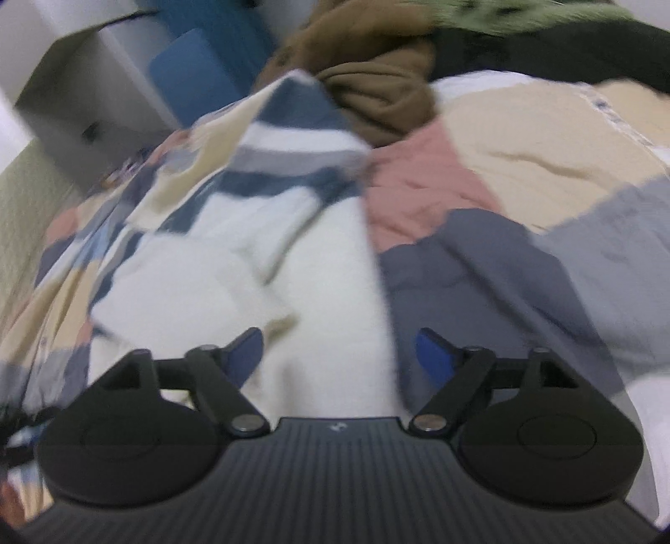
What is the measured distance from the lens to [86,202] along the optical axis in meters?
0.86

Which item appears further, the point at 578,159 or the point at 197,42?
the point at 197,42

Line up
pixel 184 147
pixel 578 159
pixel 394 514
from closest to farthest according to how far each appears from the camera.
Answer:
pixel 394 514
pixel 578 159
pixel 184 147

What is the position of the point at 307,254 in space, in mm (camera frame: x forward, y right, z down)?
(253, -27, -5)

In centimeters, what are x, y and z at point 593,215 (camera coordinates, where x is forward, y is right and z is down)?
(19.7, 21.5, -3.8)

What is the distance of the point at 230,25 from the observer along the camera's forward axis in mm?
1783

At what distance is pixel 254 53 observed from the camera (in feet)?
6.53

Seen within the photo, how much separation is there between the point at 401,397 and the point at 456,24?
55.8 cm

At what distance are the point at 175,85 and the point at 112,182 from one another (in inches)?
25.52

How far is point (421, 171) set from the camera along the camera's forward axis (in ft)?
1.01

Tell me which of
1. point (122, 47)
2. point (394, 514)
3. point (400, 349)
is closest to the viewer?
point (394, 514)

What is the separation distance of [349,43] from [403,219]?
0.37m

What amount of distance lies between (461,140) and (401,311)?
22.5 centimetres

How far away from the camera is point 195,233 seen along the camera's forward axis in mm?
349

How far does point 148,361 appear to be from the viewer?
2.93 inches

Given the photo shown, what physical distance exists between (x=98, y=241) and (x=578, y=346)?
0.99 m

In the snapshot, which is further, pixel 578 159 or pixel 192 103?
pixel 192 103

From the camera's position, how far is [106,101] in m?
1.25

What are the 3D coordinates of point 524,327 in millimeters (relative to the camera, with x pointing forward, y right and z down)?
(164, 113, 42)

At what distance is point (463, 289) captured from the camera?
0.668 feet

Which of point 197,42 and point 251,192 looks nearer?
point 251,192

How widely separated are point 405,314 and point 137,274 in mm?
364

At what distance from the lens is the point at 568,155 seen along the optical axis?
9.62 inches
